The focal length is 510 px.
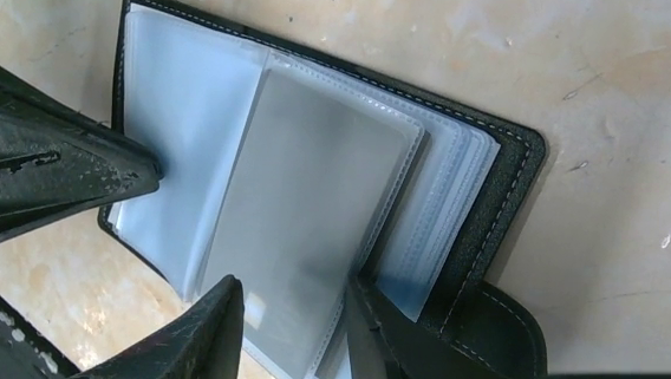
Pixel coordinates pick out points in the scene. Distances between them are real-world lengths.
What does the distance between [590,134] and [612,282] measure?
0.036 meters

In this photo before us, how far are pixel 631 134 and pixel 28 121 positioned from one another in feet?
0.573

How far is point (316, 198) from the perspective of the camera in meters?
0.161

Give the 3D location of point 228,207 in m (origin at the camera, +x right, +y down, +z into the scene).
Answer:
(-0.038, 0.006, 0.180)

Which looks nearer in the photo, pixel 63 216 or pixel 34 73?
pixel 63 216

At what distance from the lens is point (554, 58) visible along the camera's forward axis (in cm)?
13.0

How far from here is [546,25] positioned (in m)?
0.130

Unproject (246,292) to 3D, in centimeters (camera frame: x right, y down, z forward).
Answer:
(-3.2, 3.6, 17.8)

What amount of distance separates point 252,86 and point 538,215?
0.098m

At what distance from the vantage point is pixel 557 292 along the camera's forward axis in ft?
0.433

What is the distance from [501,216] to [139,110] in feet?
0.473

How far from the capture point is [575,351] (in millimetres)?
130

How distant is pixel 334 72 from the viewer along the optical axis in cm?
15.8

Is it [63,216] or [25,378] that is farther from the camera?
[25,378]

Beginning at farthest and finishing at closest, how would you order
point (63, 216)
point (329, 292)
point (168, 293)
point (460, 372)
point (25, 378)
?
1. point (25, 378)
2. point (168, 293)
3. point (63, 216)
4. point (329, 292)
5. point (460, 372)

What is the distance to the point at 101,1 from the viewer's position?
21.9 centimetres

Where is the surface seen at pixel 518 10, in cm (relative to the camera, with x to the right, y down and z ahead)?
(4.6, -4.5, 13.4)

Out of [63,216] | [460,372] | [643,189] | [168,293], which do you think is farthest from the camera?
[168,293]

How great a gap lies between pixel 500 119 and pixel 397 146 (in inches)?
1.11

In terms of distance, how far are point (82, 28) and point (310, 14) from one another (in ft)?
0.404

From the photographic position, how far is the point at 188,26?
0.610ft

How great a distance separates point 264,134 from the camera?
17.1cm

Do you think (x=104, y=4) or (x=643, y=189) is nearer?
(x=643, y=189)
